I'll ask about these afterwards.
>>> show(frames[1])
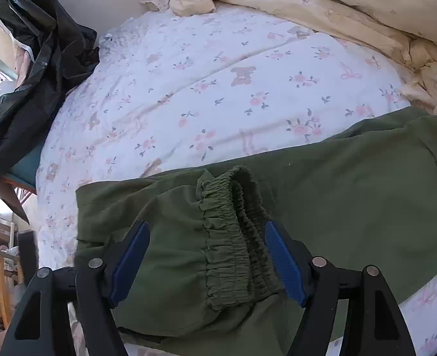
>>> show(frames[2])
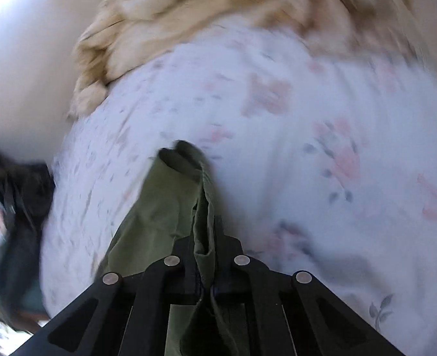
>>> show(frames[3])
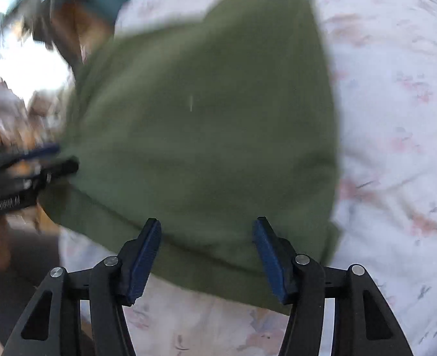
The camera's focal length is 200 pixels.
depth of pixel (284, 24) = 13.3 centimetres
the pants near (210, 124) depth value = 14.5 centimetres
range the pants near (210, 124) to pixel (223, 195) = 5.4 centimetres
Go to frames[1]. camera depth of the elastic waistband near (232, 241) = 18.3 centimetres
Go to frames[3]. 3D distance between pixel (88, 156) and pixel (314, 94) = 21.7 centimetres
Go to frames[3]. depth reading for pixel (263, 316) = 13.4 centimetres
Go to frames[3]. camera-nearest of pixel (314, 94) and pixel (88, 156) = Pixel (314, 94)
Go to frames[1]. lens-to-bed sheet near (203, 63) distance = 41.4 centimetres
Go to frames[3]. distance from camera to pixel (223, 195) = 13.6 centimetres
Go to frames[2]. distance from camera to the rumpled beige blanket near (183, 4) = 30.0 centimetres
